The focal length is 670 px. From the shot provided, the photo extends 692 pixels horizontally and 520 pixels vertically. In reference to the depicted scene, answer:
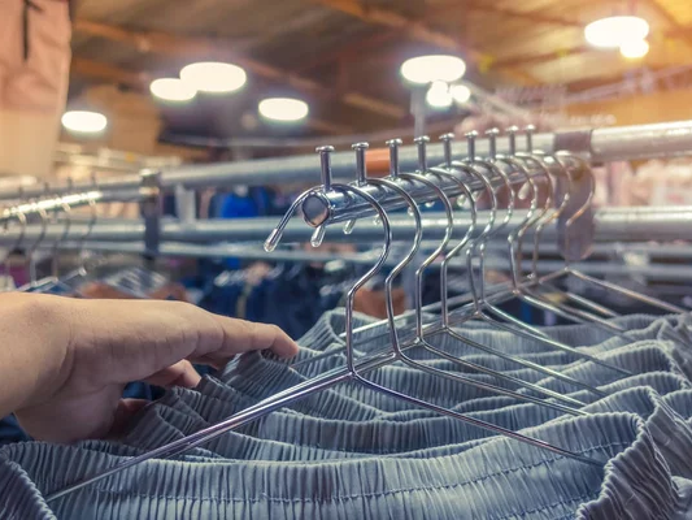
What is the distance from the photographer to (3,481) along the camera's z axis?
36 cm

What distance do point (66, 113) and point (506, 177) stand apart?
12.6ft

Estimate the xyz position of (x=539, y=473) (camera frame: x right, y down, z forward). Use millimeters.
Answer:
(111, 122, 383)

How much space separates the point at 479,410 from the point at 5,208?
2.48ft

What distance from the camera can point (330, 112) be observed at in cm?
567

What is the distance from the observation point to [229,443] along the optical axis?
43 cm

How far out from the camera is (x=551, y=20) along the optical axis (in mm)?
3837

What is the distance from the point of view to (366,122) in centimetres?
588

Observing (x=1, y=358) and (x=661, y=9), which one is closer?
(x=1, y=358)

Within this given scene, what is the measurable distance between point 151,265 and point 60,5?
34.0 inches

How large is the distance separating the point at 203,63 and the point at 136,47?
0.56 meters

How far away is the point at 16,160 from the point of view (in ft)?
4.26

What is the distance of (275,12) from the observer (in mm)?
3878

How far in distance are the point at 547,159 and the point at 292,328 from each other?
901 mm

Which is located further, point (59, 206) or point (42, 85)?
point (42, 85)

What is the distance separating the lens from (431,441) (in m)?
0.47

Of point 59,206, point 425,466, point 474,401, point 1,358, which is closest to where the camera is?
point 1,358

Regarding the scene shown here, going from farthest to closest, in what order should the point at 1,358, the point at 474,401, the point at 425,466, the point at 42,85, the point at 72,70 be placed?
the point at 72,70, the point at 42,85, the point at 474,401, the point at 425,466, the point at 1,358

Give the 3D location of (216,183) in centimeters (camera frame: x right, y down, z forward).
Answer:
(-17, -10, 86)

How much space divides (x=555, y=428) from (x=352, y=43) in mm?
4532

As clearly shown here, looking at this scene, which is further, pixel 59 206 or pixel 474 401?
pixel 59 206

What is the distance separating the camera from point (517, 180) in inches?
23.4

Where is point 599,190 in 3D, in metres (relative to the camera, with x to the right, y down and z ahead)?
(0.81, -0.22, 2.14)
